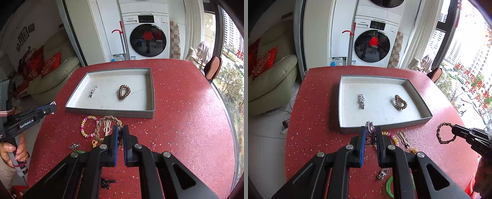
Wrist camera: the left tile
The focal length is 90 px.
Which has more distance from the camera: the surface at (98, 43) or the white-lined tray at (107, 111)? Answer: the surface at (98, 43)
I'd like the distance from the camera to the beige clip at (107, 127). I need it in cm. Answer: 25.1cm
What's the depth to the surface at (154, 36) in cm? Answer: 91.2cm
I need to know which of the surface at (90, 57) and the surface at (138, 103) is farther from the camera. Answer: the surface at (90, 57)
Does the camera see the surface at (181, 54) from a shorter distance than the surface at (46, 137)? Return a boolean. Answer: false
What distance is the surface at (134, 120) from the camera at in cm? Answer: 25.4cm
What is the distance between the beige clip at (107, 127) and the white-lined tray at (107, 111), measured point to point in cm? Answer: 4.6cm
